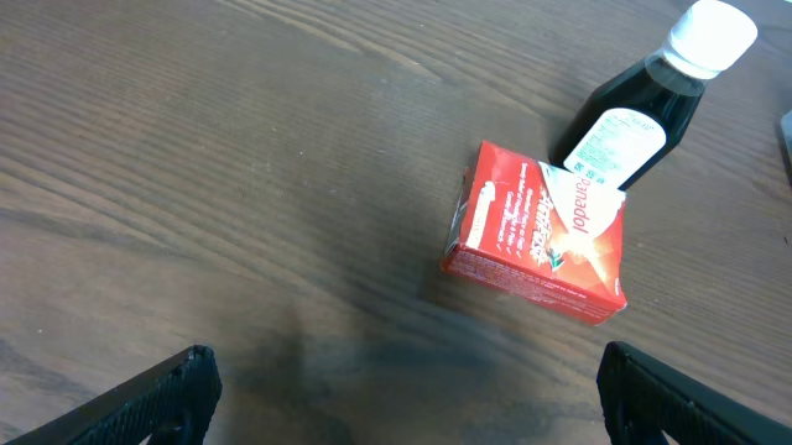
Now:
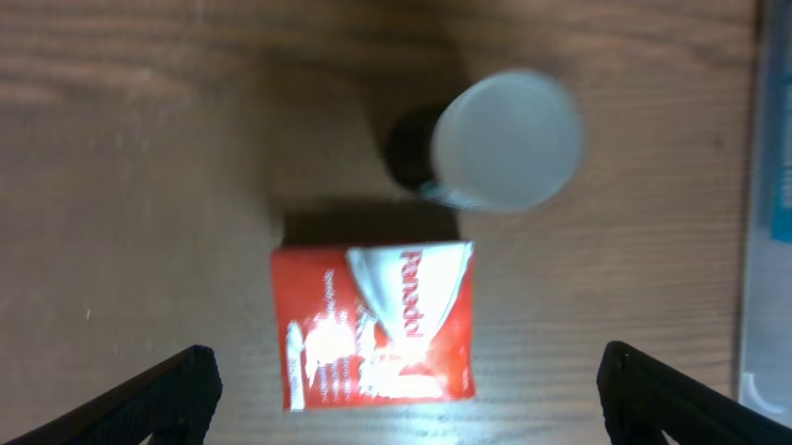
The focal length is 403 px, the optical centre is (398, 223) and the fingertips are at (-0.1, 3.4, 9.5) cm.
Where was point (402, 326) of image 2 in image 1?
[572, 219]
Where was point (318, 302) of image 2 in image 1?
[514, 175]
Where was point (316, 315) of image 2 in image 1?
[509, 183]
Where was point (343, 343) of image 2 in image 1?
[525, 209]
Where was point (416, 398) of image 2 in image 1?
[572, 286]
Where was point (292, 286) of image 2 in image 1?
[495, 161]
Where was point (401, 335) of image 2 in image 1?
[570, 225]
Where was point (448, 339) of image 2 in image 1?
[607, 245]
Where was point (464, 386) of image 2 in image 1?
[616, 292]
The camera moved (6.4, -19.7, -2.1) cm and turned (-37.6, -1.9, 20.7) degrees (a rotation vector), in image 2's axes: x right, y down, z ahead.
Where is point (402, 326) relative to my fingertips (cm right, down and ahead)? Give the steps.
Match in image 1: (572, 219)
Lens distortion: small
Corrected for the turn = (572, 219) rotated by (37.6, 1.9, -20.7) degrees = (575, -191)
Shift in y = -191 - 326 = -517 px
Pixels from centre = -191 - 223 = -414 px
Depth = (focal length × move down - pixels from centre × move ahead) / shift = (403 × (-19.7) - (-414) × (-2.1)) / (-517) = (-7939.1 - 869.4) / (-517) = -8808.5 / (-517) = 17.0 cm
Right of the camera = (x - centre x) × depth / focal length = (402 - 398) × 17.0 / 403 = 0.2 cm
Down from the camera = (y - centre y) × depth / focal length = (326 - 223) × 17.0 / 403 = 4.3 cm
Offset = (right, down, depth) - fingertips = (0.2, 4.3, 17.0) - (-0.1, 3.4, 9.5) = (0.3, 0.9, 7.5) cm
Is that point where the fingertips would close? no
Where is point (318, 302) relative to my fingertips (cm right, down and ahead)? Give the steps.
Match in image 1: (514, 175)
Lens distortion: small
Corrected for the turn = (514, 175) rotated by (37.6, 1.9, -20.7) degrees = (484, -238)
Shift in y = -238 - 302 = -540 px
Pixels from centre = -238 - 223 = -461 px
Depth = (focal length × move down - pixels from centre × move ahead) / shift = (403 × (-19.7) - (-461) × (-2.1)) / (-540) = (-7939.1 - 968.1) / (-540) = -8907.2 / (-540) = 16.5 cm
Right of the camera = (x - centre x) × depth / focal length = (318 - 398) × 16.5 / 403 = -3.3 cm
Down from the camera = (y - centre y) × depth / focal length = (302 - 223) × 16.5 / 403 = 3.2 cm
Offset = (right, down, depth) - fingertips = (-3.3, 3.2, 16.5) - (-0.1, 3.4, 9.5) = (-3.2, -0.2, 7.0) cm
Is that point where the fingertips would close? no
